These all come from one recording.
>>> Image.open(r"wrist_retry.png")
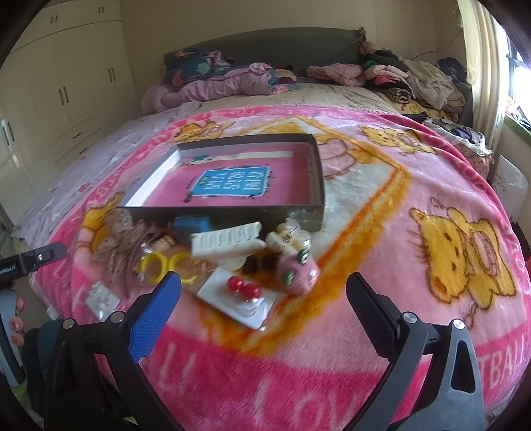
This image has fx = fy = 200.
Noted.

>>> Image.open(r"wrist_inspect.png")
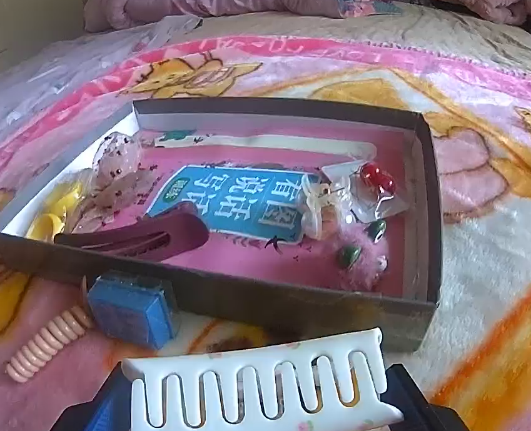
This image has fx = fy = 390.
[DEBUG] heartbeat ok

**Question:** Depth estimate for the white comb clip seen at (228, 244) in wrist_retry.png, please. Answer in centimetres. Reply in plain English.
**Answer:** The camera is 19.7 cm from the white comb clip seen at (228, 244) in wrist_retry.png.

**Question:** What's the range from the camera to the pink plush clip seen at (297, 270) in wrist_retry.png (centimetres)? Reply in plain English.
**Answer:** 17.3 cm from the camera.

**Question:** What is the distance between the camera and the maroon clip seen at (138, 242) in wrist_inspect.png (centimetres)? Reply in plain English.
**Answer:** Its depth is about 23.1 cm.

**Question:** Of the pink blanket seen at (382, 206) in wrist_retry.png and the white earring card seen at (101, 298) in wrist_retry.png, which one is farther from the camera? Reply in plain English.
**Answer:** Farther: the pink blanket

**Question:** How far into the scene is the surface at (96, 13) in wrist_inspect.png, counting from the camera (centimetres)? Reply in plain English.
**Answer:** The camera is 143.6 cm from the surface at (96, 13) in wrist_inspect.png.

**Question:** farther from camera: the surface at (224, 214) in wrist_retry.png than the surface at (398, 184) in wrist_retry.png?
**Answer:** no

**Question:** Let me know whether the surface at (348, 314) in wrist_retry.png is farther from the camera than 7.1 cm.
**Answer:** yes

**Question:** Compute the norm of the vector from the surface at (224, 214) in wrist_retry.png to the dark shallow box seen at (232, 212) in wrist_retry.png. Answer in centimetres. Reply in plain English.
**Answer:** I get 1.0 cm.

